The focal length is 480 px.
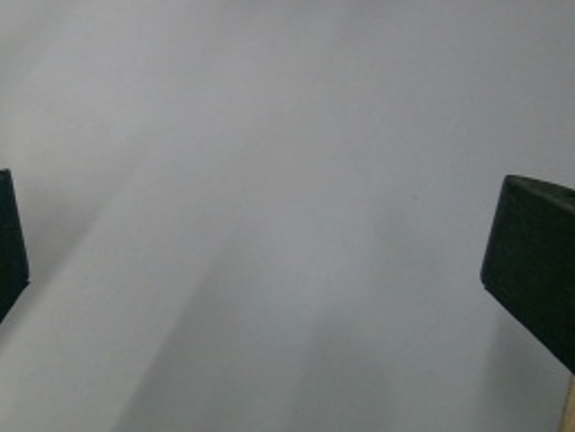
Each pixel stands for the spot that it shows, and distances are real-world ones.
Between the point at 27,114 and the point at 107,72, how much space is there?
0.04 metres

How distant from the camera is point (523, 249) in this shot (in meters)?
0.09

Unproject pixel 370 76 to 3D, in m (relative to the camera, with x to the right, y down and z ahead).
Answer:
(0.030, -0.051, 0.180)

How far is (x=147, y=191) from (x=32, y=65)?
95 millimetres

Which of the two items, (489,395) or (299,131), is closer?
(489,395)

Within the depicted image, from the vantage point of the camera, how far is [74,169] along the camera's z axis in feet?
0.54

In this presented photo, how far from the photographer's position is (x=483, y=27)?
0.19 meters

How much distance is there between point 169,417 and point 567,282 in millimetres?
93

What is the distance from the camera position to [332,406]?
0.12 meters

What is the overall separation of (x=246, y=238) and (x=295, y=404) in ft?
0.16

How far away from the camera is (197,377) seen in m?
0.13

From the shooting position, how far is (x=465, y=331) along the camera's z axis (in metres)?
0.13

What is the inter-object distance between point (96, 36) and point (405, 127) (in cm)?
14.0

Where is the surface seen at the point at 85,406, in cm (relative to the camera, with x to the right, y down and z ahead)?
(-5.4, 5.1, 12.3)

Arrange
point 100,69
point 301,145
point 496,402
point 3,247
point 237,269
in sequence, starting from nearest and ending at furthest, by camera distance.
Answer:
point 3,247
point 496,402
point 237,269
point 301,145
point 100,69

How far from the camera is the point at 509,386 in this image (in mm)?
124

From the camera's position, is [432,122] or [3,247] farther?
[432,122]

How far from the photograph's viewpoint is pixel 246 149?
16.6 cm

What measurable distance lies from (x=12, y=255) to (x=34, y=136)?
0.361 feet

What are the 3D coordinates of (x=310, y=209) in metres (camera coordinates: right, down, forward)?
(0.007, -0.002, 0.152)

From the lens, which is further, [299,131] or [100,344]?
[299,131]

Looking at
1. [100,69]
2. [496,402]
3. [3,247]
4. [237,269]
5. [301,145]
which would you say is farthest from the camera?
[100,69]

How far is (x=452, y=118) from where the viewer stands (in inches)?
6.61
